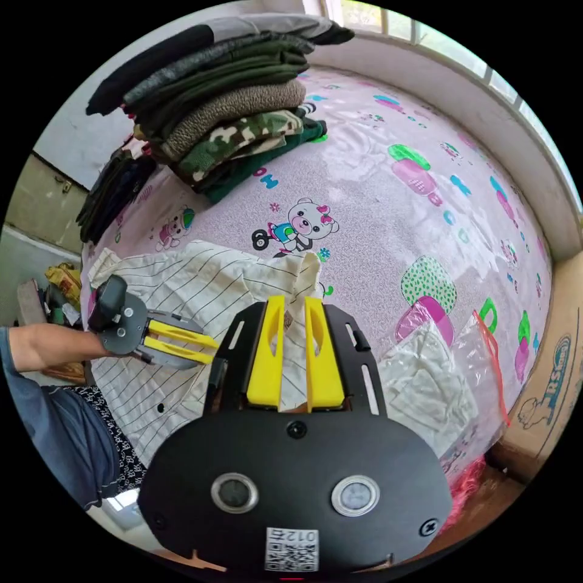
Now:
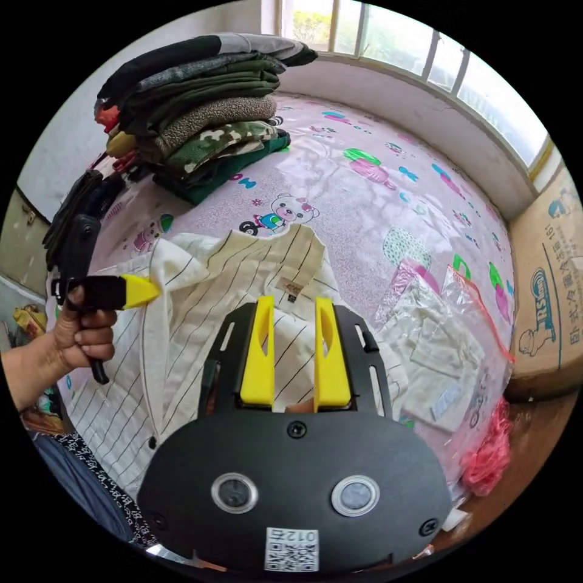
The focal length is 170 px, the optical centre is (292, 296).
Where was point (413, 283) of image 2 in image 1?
[421, 329]
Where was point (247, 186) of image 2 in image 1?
[268, 185]
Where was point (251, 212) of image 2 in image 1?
[267, 218]
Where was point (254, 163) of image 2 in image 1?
[281, 156]
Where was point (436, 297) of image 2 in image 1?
[443, 349]
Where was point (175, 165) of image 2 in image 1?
[184, 171]
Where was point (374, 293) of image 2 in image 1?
[374, 331]
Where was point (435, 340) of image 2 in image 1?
[424, 392]
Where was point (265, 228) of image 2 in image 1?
[276, 241]
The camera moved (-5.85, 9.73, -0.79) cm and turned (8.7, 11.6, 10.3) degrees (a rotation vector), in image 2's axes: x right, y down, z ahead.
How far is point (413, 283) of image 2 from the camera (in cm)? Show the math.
In image 1: (421, 329)
Lens distortion: too large to triangulate
Depth ~ 32.5 cm
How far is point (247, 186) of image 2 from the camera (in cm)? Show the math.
In image 1: (268, 185)
Lens distortion: too large to triangulate
Depth ~ 39.4 cm
